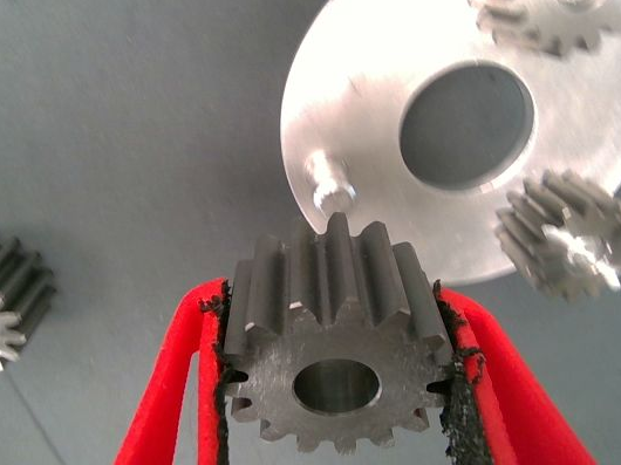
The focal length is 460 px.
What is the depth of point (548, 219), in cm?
16.3
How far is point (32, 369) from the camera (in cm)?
22.1
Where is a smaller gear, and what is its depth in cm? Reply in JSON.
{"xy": [570, 237], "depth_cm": 15.8}
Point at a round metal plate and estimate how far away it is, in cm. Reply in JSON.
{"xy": [397, 28], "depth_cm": 15.3}
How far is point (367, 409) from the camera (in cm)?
8.2
